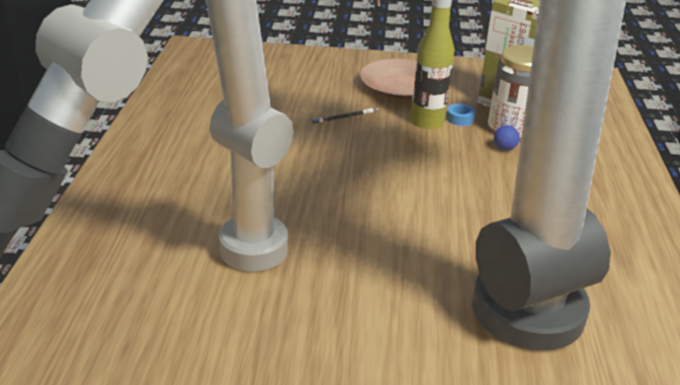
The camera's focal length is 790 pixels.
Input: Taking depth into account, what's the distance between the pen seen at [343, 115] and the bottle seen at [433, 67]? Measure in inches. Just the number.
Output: 7.2
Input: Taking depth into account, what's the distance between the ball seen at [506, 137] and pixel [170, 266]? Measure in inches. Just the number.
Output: 23.1
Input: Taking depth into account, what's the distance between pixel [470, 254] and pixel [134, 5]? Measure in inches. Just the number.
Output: 22.8
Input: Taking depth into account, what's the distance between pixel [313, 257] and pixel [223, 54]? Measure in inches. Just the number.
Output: 12.7
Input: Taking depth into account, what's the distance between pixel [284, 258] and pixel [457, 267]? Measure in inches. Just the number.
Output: 9.1
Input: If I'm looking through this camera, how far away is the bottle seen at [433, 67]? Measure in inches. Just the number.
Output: 51.2
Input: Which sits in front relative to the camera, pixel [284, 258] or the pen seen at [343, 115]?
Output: pixel [284, 258]
